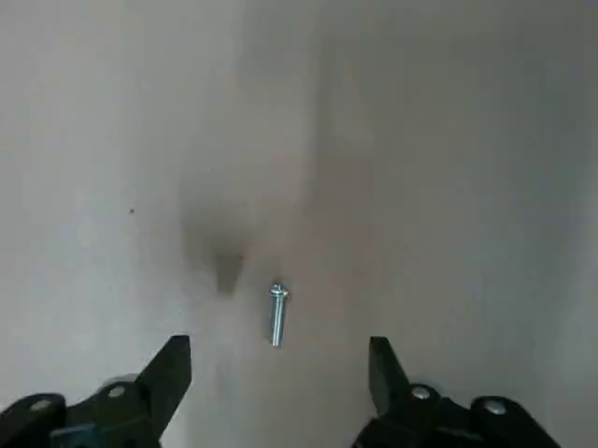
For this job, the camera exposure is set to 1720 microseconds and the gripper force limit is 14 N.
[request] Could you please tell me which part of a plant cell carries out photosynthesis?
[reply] The chloroplast
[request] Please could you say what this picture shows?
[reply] It shows a small silver screw or bolt lying on a plain pale surface, with the two black fingers of a gripper at the lower edge.
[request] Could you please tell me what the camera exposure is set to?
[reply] The camera exposure is set to 1720 microseconds.
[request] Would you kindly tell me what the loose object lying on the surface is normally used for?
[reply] It is normally used to fasten parts together.
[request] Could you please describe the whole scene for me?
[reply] A single silver metal screw or bolt lies on a plain, pale greyish surface with soft shadows and reflections. Two black gripper fingers reach in from the bottom left and bottom right corners. The rest of the surface is mostly empty.
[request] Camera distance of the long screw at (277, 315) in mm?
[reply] Approximately 185 mm
